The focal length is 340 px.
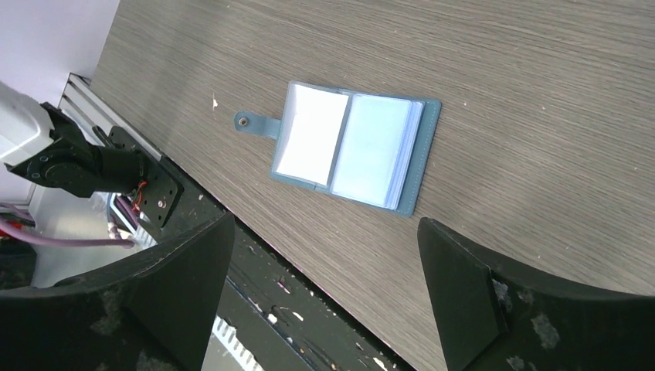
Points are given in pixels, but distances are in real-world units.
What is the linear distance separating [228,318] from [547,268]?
32.4cm

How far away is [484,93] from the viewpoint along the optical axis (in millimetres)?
270

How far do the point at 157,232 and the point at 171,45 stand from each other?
0.886 ft

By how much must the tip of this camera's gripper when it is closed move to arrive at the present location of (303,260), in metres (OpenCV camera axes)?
(-0.023, 0.059, 0.194)

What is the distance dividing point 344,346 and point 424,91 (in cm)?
24.6

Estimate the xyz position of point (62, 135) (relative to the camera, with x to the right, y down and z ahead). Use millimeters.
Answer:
(-294, -56, 363)

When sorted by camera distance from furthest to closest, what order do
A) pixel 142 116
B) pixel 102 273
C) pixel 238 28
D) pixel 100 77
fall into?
pixel 100 77 → pixel 142 116 → pixel 238 28 → pixel 102 273

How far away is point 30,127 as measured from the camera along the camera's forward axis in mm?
331

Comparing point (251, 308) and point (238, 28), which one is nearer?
point (251, 308)

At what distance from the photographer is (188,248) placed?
10.4 centimetres

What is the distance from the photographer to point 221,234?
0.442ft

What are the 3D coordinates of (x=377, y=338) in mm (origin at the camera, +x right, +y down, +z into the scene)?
(44, 138, 303)

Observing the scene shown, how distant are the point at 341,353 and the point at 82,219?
51.3 cm

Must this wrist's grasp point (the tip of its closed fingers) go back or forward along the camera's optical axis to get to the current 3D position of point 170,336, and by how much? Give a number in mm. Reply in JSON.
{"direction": "back", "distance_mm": 57}

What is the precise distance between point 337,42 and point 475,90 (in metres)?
0.15

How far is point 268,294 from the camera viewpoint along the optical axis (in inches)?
14.26

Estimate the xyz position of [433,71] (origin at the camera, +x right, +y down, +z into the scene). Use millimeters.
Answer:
(92, -101, 292)

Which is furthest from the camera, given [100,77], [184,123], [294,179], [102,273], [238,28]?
[100,77]

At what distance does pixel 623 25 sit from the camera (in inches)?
9.06

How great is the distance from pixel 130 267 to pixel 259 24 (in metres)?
0.38

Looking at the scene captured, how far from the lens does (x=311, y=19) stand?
1.188 feet

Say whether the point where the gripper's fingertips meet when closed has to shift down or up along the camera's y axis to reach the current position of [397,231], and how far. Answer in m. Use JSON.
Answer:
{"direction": "down", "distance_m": 0.023}

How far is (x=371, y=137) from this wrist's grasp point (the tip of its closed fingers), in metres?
0.17

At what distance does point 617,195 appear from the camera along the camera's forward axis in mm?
225

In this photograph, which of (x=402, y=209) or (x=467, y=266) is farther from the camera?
(x=402, y=209)

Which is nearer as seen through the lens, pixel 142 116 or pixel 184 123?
pixel 184 123

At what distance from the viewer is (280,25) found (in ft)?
1.26
